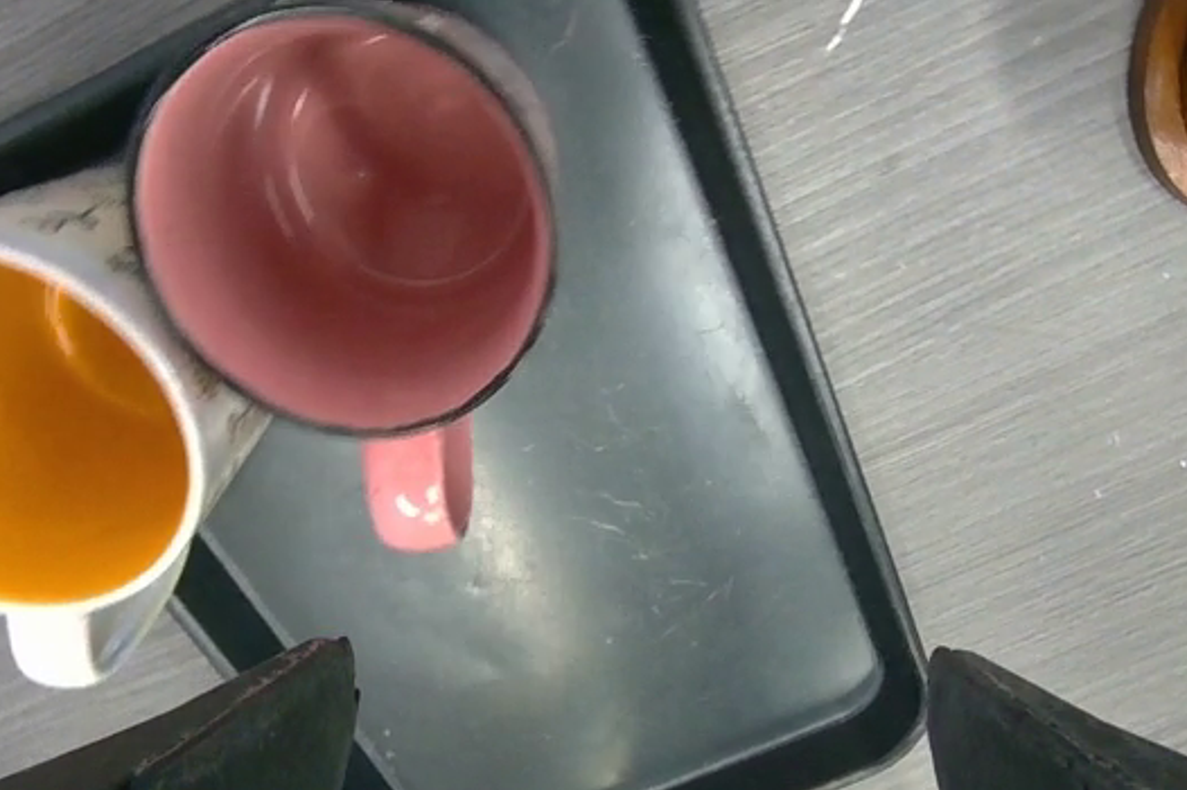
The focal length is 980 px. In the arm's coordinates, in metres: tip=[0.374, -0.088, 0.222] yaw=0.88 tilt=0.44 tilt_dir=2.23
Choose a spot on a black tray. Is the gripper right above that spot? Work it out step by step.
Black tray: at (637, 664)
Spot straight below the gripper: (584, 335)
Offset right in the picture ≈ 0.017 m
Offset up in the picture ≈ -0.139 m
Picture right, in the arm's axes = (cos(yaw), sin(yaw)) = (cos(0.88), sin(0.88)) = (0.637, 0.771)
Picture up, in the arm's axes = (-sin(yaw), cos(yaw)) = (-0.771, 0.637)
Move = offset right × picture right + offset up × picture up = 0.017 × (0.637, 0.771) + (-0.139) × (-0.771, 0.637) = (0.118, -0.075) m
Goal = tip + move = (0.374, -0.088) + (0.118, -0.075) = (0.492, -0.163) m
Length of the move = √(0.118² + (-0.075)²) = 0.140 m
Lined up (within 0.02 m)? 0.140 ≥ 0.02, so no
